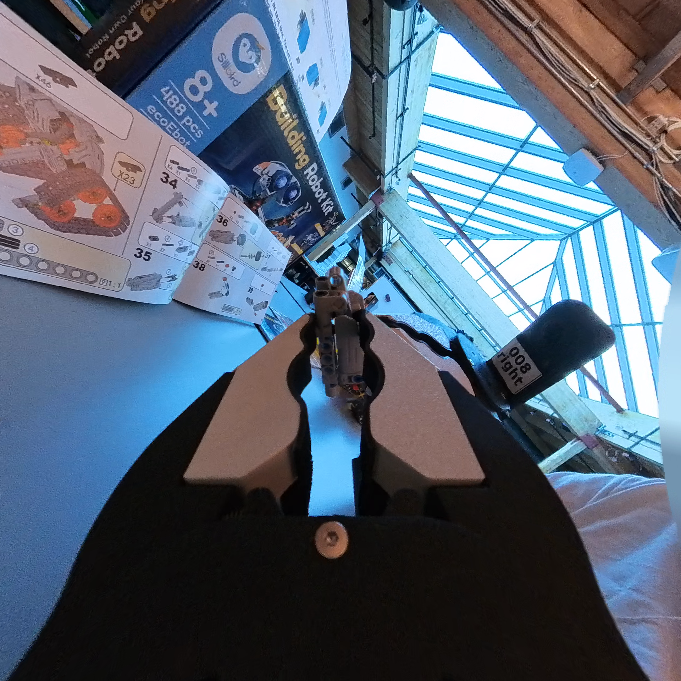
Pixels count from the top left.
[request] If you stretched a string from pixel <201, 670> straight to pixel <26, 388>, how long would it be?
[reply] 15.9 cm.
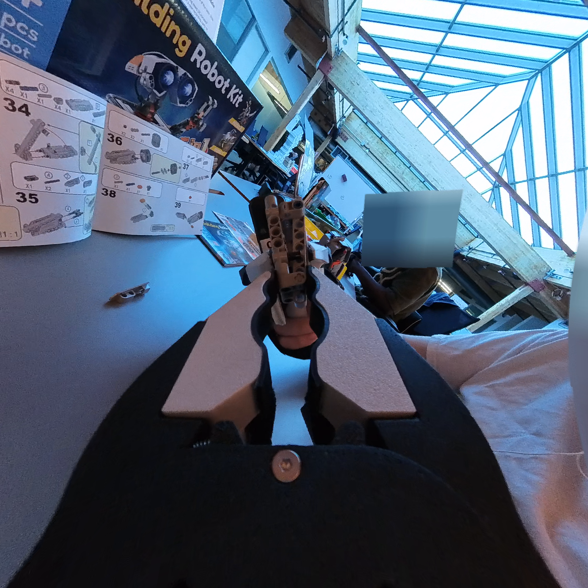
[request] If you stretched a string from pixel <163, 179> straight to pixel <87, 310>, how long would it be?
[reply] 19.1 cm.
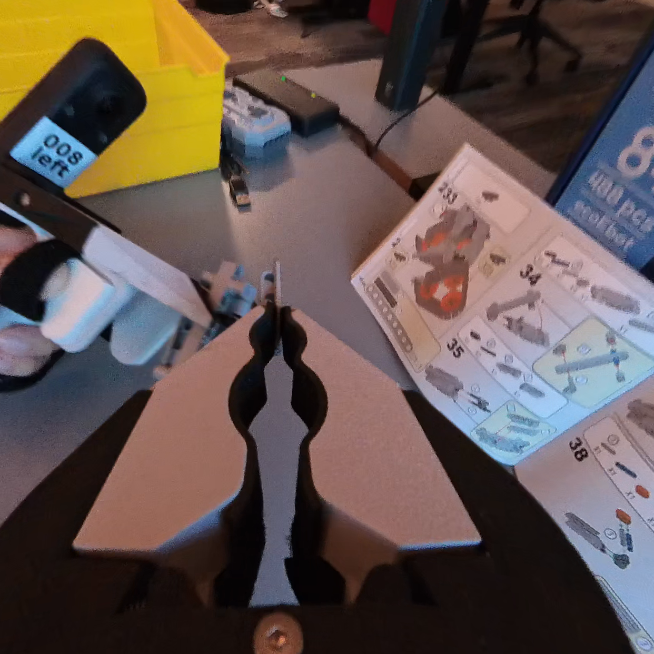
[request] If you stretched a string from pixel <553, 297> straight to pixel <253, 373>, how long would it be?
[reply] 19.2 cm.
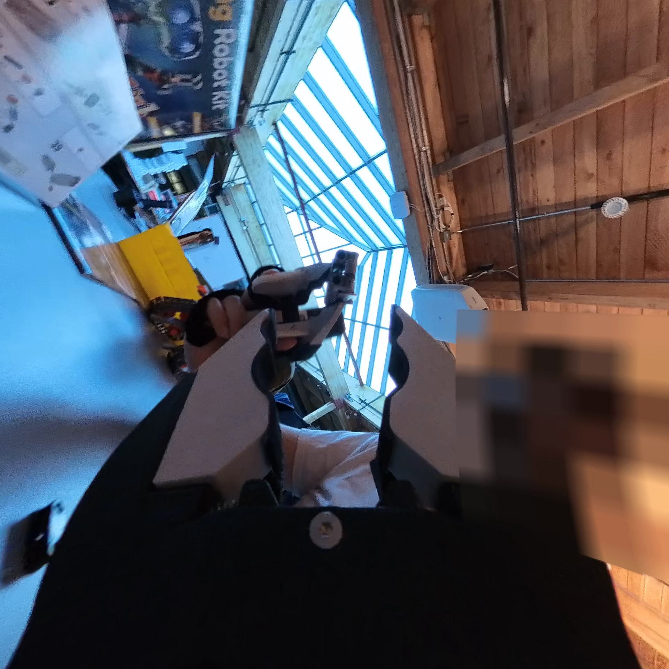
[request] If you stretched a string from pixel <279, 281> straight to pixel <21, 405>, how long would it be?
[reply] 16.7 cm.
